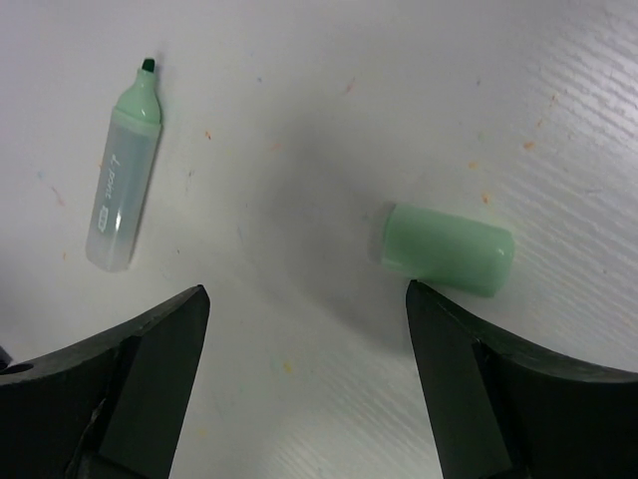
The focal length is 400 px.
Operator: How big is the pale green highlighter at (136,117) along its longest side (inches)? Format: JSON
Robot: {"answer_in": 4.1}
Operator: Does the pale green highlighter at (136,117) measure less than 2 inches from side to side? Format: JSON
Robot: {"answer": true}
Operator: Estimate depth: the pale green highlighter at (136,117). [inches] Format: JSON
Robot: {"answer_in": 6.8}
